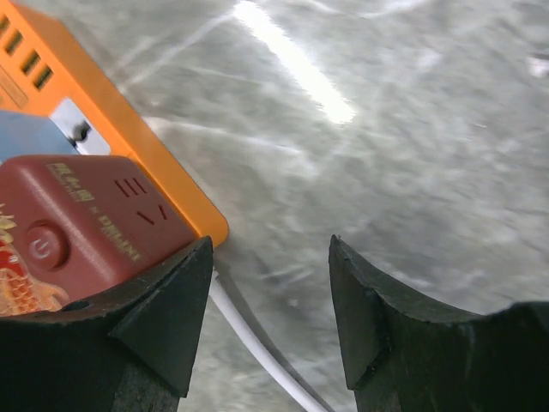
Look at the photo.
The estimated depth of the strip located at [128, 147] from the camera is 16 centimeters.
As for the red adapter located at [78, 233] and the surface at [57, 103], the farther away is the surface at [57, 103].
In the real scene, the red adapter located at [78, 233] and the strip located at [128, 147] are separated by 7 centimeters, point to point.
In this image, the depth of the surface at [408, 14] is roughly 15 centimeters.
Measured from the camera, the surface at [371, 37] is 16 centimeters away.
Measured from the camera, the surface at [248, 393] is 19 centimeters away.
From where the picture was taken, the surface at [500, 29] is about 15 centimeters away.
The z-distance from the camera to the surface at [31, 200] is 10 centimeters.
